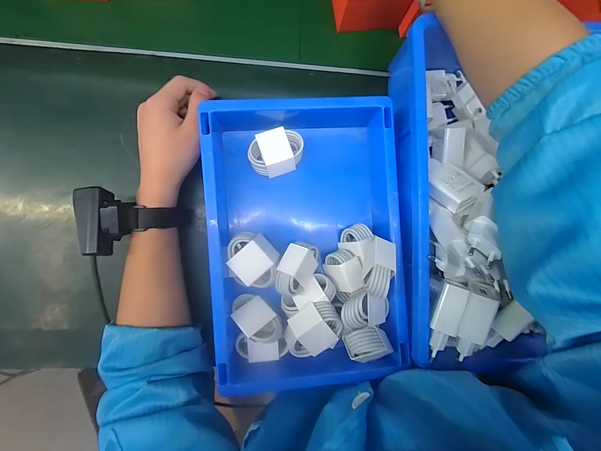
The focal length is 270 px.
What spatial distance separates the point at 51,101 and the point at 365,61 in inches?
16.50

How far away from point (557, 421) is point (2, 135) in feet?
1.942

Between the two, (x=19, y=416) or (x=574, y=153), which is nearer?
(x=574, y=153)

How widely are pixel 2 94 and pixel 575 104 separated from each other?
1.858ft

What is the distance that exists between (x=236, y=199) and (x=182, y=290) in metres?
0.126

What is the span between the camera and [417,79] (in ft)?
0.912

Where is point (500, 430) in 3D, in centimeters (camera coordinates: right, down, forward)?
(13.1, 13.4, 17.9)

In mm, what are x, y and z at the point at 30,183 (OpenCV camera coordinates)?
(-327, -51, 331)

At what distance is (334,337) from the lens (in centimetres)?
30.5

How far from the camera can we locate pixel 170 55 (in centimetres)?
35.4

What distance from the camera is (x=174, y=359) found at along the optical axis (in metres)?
0.291

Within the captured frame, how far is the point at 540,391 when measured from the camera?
220 millimetres

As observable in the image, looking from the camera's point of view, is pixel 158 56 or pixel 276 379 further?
pixel 158 56

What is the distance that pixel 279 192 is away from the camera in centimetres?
34.5

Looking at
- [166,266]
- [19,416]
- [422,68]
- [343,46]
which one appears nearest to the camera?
[422,68]

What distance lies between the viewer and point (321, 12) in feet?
1.240

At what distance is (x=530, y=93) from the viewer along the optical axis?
0.208m

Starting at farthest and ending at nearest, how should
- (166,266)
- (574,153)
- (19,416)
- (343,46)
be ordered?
1. (19,416)
2. (343,46)
3. (166,266)
4. (574,153)

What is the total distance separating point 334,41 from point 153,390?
0.483 metres

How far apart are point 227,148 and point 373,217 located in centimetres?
20.3

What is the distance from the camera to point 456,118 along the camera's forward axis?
1.190 ft

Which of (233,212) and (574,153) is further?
(233,212)

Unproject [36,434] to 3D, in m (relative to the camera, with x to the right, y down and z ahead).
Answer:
(-1.078, 0.851, 1.115)
